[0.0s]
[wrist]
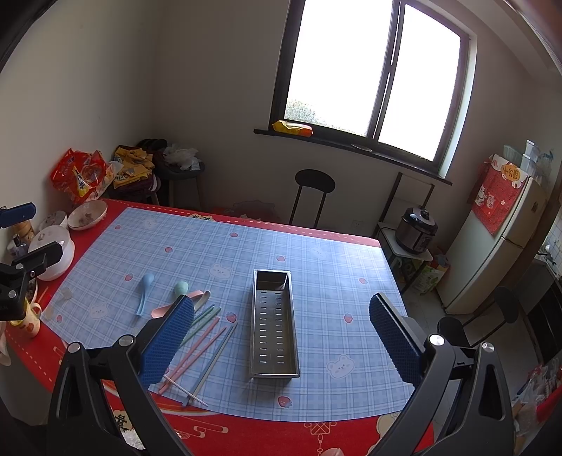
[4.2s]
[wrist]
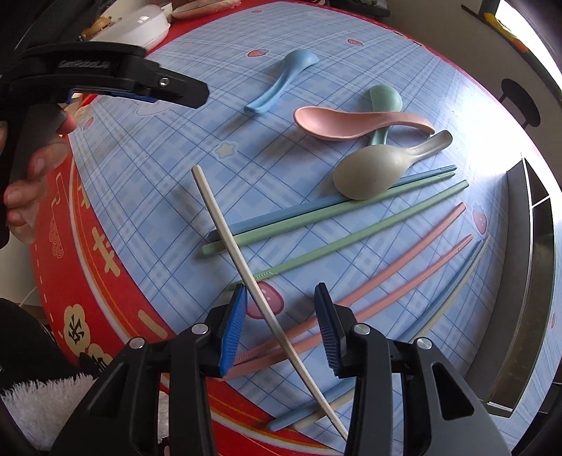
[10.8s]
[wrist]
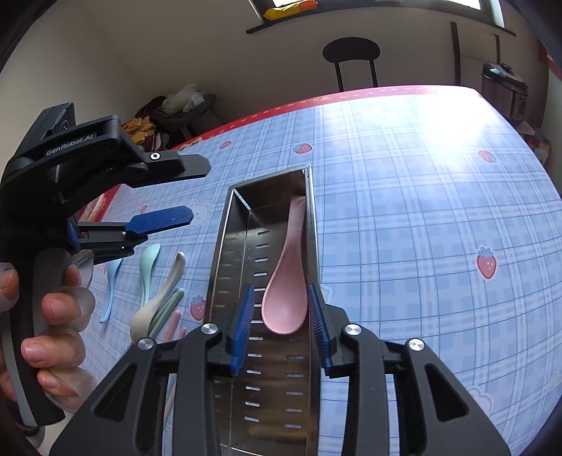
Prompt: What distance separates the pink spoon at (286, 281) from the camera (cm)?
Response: 17.9 centimetres, roughly.

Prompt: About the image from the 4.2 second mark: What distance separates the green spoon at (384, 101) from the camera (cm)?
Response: Maybe 15.3 centimetres.

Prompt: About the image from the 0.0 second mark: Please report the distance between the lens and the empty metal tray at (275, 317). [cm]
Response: That's 49.3 centimetres.

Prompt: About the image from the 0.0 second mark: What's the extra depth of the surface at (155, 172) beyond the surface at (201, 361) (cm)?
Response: Looks like 70.2 centimetres.

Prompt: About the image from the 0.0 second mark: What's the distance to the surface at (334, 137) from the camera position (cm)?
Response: I'd say 137.1 centimetres.

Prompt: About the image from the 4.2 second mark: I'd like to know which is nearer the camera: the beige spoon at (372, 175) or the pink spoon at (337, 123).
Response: That would be the beige spoon.

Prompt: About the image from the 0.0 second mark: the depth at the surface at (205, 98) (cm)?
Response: Roughly 112.9 centimetres from the viewpoint.

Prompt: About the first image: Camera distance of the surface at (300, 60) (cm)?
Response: 106.5 centimetres from the camera.

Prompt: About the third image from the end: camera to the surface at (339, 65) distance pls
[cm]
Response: The depth is 106.7 centimetres.

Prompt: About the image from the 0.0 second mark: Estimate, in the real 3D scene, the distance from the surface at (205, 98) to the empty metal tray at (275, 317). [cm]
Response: Estimated: 132.4 centimetres.

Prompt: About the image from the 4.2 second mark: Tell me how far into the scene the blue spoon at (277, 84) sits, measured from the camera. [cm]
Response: That's 16.3 centimetres.

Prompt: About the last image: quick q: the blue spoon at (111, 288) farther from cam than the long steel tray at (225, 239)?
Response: Yes

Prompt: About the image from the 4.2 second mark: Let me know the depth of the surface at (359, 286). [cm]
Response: It's about 12.0 centimetres away.

